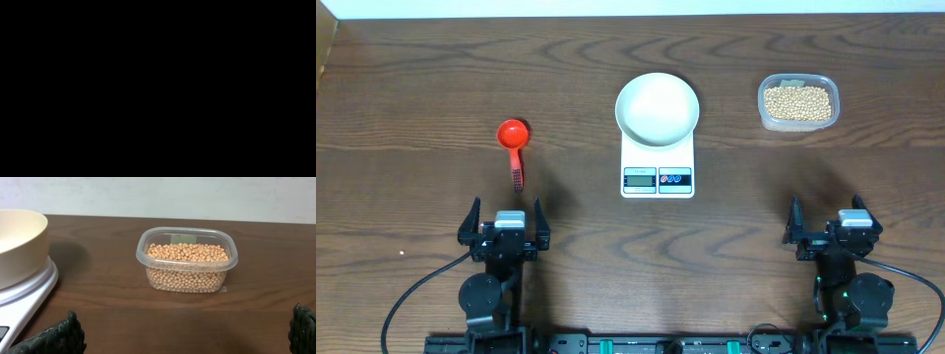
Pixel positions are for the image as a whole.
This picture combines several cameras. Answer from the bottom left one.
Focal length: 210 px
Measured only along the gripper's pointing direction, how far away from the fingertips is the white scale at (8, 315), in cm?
Close to 13.9cm.
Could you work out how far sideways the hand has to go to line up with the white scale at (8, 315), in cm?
Something like 22.4cm to the left.
